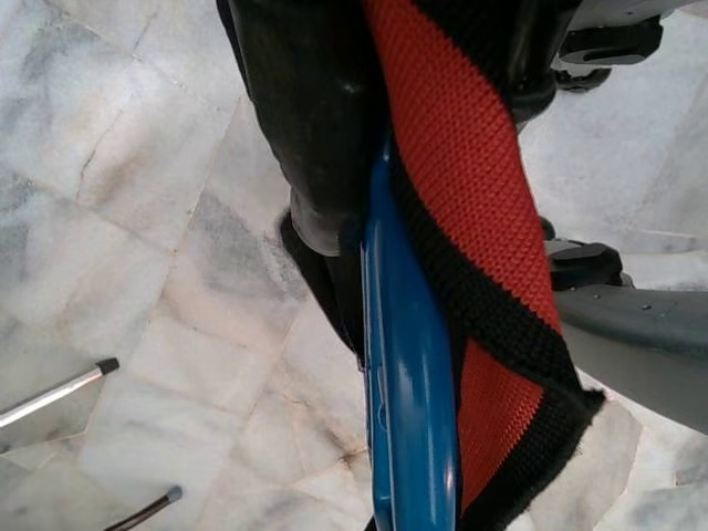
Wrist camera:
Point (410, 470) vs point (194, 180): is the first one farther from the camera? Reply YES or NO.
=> NO
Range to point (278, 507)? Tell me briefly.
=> From where the picture was taken, point (278, 507) is about 94.0 cm away.
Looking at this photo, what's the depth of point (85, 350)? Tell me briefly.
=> Point (85, 350) sits 87.6 cm from the camera.
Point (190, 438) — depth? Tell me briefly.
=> The range from the camera to point (190, 438) is 91.1 cm.
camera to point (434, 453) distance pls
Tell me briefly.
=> Point (434, 453) is at a depth of 6.7 cm.
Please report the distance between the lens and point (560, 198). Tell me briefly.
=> The z-distance from the camera to point (560, 198) is 73.7 cm.
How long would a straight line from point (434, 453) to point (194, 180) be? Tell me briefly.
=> Measured in 3D, the distance from point (434, 453) to point (194, 180) is 80.0 cm.
